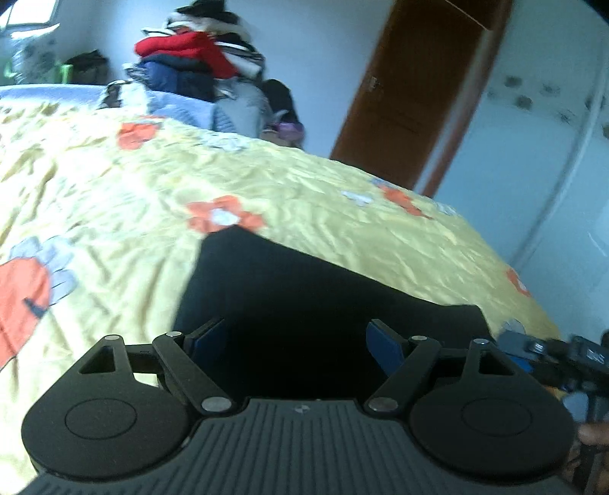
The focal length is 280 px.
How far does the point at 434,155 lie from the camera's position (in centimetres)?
228.3

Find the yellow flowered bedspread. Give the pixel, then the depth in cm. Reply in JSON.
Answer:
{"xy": [114, 190], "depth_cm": 27.4}

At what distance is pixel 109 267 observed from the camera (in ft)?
0.62

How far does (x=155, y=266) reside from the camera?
213mm

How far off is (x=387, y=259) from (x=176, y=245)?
0.830ft

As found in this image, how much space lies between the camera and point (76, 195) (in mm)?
240

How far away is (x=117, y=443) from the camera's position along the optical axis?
0.04 meters

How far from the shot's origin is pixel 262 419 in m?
0.05

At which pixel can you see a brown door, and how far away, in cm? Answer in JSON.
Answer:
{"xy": [410, 95], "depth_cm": 204.0}

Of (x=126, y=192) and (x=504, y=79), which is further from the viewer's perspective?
(x=504, y=79)

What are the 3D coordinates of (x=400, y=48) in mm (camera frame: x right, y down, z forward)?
(833, -1731, 1801)

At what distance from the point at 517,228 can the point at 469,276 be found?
67.0cm

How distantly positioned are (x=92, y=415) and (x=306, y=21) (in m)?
2.53

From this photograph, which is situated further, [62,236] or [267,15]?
[267,15]

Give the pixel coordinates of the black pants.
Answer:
[324, 304]

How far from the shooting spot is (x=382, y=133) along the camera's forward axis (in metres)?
2.24

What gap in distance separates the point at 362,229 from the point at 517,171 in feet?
3.08

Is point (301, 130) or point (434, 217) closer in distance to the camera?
point (434, 217)

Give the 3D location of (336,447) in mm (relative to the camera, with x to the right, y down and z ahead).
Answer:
(7, 38, 46)

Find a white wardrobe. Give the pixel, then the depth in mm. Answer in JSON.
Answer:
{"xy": [533, 170], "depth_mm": 753}

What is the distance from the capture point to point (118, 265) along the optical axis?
7.77 inches
